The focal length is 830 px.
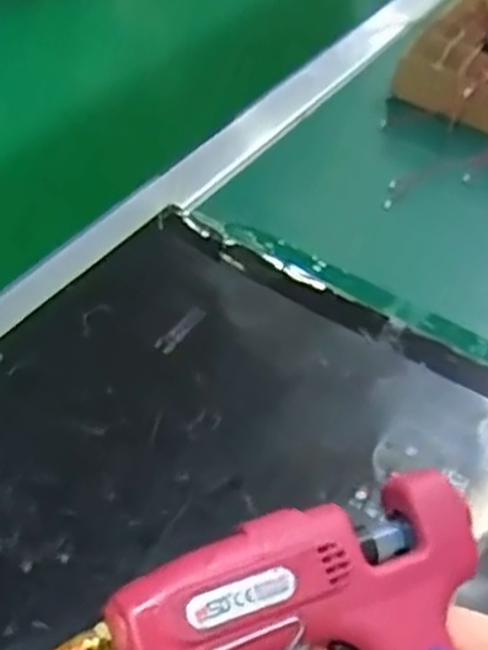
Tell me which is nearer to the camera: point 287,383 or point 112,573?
point 112,573

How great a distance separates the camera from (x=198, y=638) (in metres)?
0.283

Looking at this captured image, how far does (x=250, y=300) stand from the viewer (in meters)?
0.592

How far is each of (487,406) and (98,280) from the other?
0.274m

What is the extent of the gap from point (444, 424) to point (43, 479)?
9.72 inches

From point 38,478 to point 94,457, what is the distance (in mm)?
34

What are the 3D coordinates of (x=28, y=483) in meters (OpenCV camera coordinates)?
(-0.122, 0.090, 0.462)

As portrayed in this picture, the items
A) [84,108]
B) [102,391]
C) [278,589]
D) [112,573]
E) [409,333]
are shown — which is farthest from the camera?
[84,108]

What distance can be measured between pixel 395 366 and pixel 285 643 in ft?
0.943

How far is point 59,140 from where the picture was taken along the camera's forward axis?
1645 mm

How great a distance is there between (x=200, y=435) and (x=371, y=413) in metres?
0.110

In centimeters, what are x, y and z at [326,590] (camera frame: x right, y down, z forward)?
(3.0, 9.7, 29.9)

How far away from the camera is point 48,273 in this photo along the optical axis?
58.9 centimetres

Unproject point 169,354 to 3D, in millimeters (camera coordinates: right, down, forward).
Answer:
(-50, 20, 549)

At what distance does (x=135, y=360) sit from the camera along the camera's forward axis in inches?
21.28

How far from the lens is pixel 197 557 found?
0.299 metres

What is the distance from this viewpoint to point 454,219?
27.67 inches

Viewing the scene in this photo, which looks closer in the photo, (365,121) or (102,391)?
(102,391)

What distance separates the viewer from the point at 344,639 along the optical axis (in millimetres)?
306

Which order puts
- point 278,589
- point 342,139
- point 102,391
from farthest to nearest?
point 342,139, point 102,391, point 278,589

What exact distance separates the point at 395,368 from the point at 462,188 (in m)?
0.231

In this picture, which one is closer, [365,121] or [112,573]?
[112,573]

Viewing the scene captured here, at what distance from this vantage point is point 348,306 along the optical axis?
1.972ft
